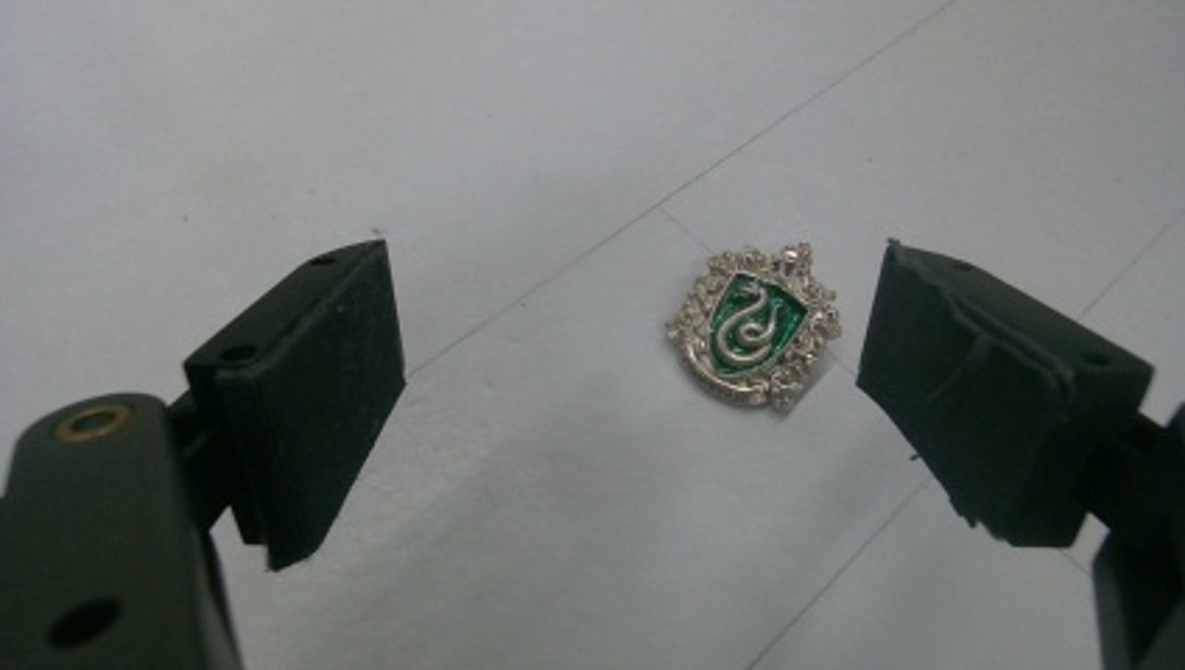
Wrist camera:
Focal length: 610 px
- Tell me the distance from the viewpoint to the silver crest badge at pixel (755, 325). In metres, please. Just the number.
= 0.136
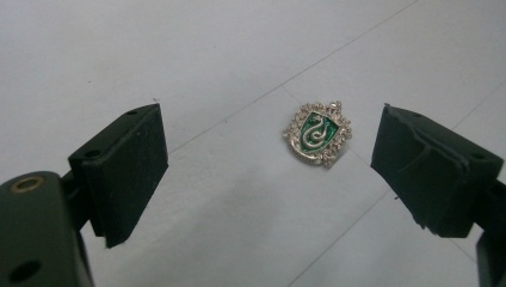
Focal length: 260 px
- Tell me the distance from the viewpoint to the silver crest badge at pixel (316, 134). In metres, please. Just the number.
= 0.146
